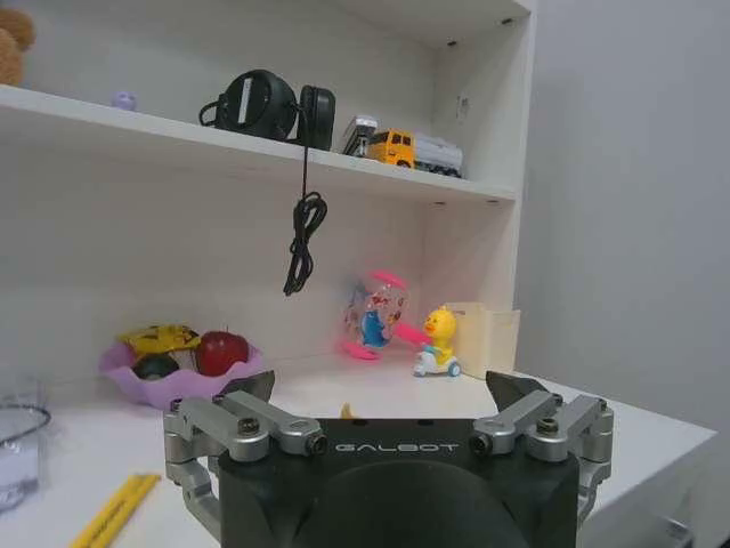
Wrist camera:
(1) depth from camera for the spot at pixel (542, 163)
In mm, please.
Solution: roughly 1140 millimeters
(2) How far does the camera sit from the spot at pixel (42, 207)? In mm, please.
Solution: roughly 601 millimeters
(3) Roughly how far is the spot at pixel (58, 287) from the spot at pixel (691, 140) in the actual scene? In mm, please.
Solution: roughly 1174 millimeters
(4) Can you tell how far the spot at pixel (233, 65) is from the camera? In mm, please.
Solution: roughly 739 millimeters
